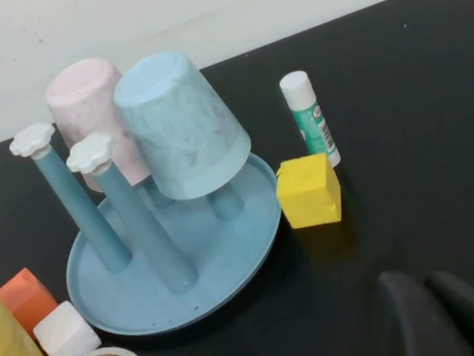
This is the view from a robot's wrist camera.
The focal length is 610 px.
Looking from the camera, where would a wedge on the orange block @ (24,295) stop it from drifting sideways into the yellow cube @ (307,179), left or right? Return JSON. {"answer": "right"}
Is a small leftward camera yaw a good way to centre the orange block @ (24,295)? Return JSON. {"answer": "yes"}
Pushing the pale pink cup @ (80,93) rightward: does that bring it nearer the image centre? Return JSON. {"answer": "yes"}
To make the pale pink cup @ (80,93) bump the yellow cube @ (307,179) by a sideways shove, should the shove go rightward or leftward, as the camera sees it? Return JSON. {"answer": "rightward"}
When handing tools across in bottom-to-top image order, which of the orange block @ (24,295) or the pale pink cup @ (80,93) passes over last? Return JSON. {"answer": "the pale pink cup"}
